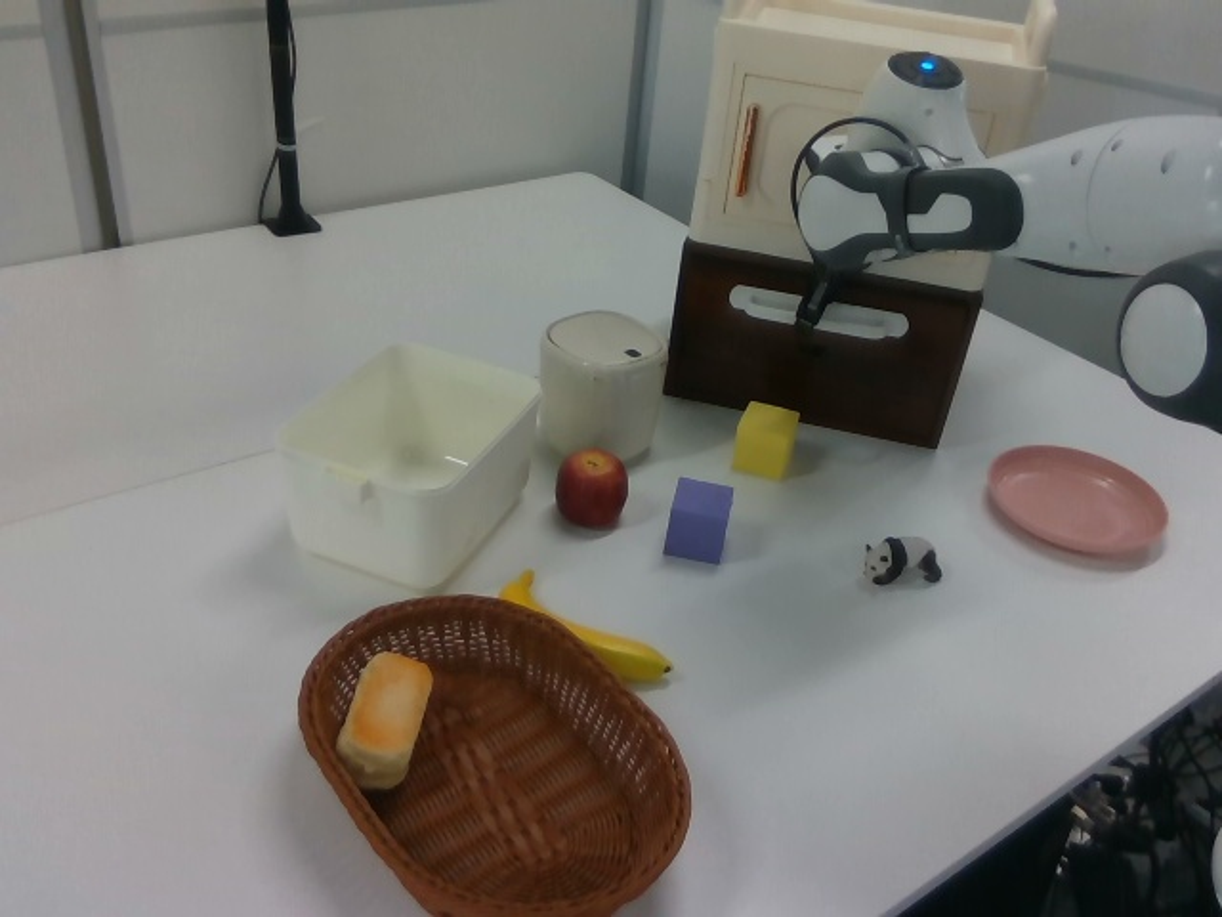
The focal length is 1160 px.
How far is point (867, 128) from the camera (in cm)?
106.9
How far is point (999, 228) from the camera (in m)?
0.853
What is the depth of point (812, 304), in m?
1.227
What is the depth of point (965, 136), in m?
1.029
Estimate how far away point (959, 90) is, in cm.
103.2
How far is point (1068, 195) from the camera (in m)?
0.817
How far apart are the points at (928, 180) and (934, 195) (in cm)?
1.4
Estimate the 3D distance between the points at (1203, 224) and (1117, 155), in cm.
8.5
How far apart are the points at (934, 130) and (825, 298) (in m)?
0.275
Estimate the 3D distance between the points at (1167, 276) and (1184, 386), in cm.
6.9
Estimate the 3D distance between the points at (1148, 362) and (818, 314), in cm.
55.3
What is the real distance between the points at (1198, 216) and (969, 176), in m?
0.179
